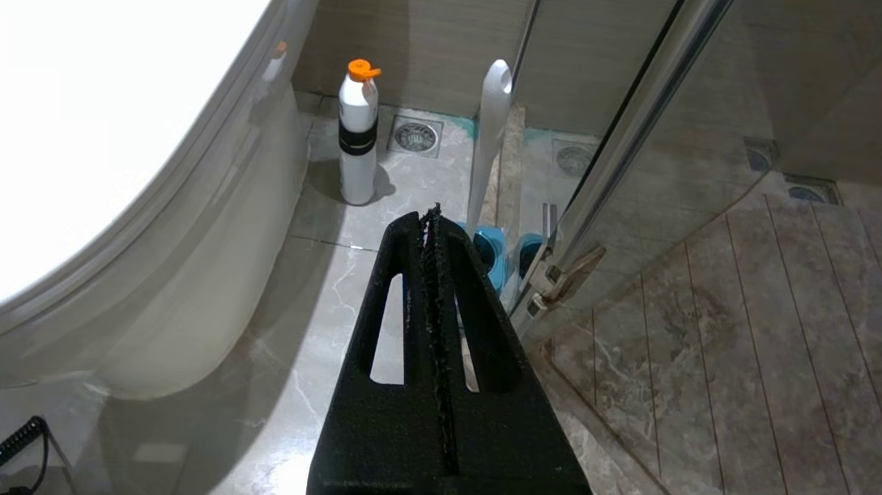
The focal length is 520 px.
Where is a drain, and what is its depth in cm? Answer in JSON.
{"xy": [414, 135], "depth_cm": 98.8}
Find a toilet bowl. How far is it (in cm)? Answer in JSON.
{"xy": [79, 151], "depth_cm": 37.7}
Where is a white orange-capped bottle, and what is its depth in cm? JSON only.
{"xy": [356, 99], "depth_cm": 71.7}
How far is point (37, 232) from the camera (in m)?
0.34
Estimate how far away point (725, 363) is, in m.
0.72
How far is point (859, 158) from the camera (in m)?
0.91
